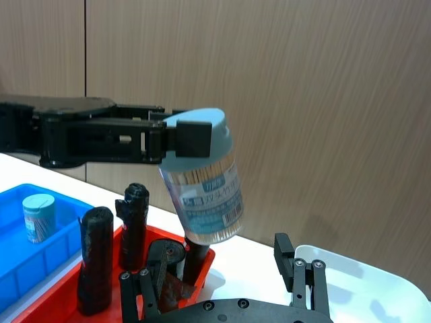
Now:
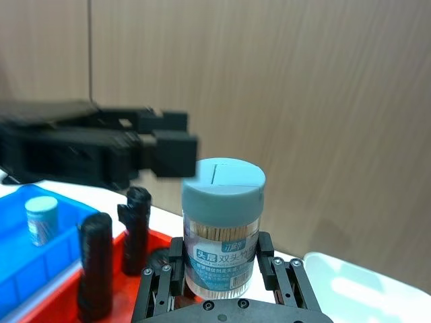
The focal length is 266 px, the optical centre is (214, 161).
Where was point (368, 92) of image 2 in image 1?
[354, 93]
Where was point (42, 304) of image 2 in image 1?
[45, 296]
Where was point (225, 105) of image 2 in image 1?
[219, 105]
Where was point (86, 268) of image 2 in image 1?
[87, 260]
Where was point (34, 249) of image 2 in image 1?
[32, 245]
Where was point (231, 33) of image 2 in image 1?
[224, 36]
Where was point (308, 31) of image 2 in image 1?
[298, 35]
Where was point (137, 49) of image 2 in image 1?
[132, 50]
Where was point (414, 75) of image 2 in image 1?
[395, 77]
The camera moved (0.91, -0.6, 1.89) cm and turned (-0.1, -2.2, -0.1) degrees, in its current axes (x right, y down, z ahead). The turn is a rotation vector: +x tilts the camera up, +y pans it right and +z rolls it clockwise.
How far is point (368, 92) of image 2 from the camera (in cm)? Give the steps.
Same point in image 1: (354, 93)
Lens distortion: small
With the camera's turn undone = (354, 93) rotated by (0.1, 2.2, 0.1) degrees = (368, 91)
Shift in y = 91 - 92 = -1 px, too small to triangulate
Depth ≈ 44.0 cm
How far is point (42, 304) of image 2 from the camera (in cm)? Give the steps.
Same point in image 1: (45, 296)
Lens distortion: small
With the camera's turn undone = (45, 296) rotated by (0.1, 2.2, 0.1) degrees = (59, 292)
Shift in x = 59 - 42 = 17 px
Pixels from centre = 59 - 214 = -155 px
Depth = (focal length · move right - pixels from centre · move ahead) / shift = (266 · 0.91 - (-155) · 1.89) / 17 = (242.06 - (-292.95)) / 17 = 535.01 / 17 = 31.5 cm
